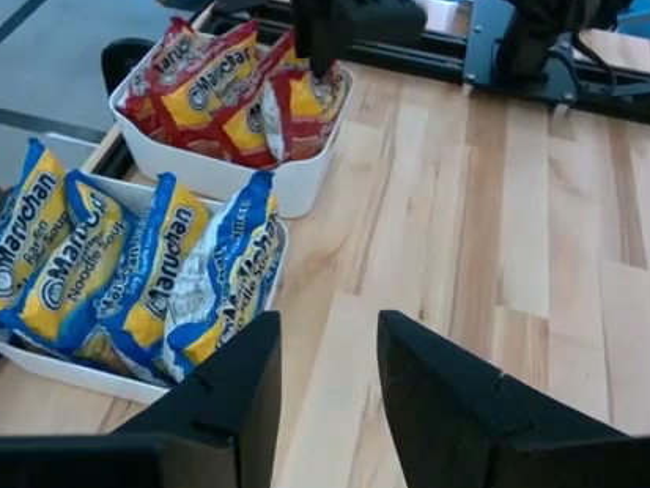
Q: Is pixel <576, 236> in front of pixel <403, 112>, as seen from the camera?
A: yep
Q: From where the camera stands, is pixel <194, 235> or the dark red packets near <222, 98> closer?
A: pixel <194, 235>
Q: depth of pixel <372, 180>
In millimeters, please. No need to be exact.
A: approx. 526 mm
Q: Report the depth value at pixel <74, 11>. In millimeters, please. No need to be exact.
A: approx. 2302 mm
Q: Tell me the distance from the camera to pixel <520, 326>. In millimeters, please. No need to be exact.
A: approx. 435 mm
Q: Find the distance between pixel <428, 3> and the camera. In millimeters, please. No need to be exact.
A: approx. 733 mm
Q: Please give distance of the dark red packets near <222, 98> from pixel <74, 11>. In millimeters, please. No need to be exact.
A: approx. 2358 mm
